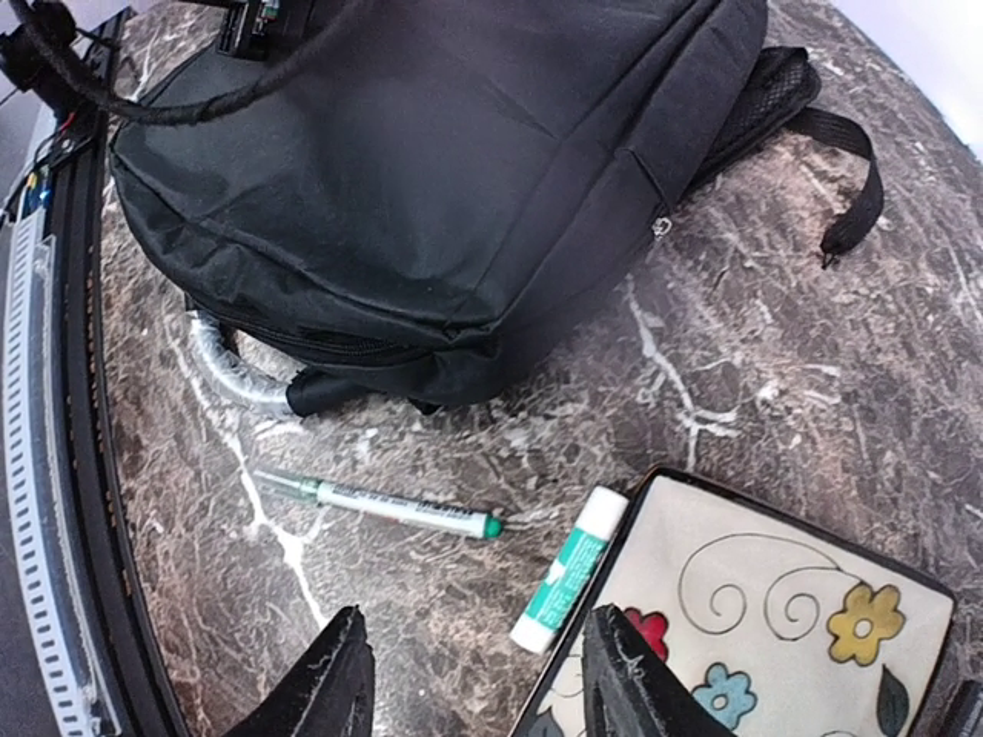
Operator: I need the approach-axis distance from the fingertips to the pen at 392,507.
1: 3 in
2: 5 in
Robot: 2
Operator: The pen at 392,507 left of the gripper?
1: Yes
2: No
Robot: 1
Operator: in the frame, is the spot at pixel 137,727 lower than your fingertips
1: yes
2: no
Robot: 1
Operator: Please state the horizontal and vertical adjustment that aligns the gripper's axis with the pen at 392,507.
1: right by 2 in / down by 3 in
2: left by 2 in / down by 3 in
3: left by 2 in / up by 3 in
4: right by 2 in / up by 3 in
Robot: 2
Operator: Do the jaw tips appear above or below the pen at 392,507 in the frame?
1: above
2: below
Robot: 2
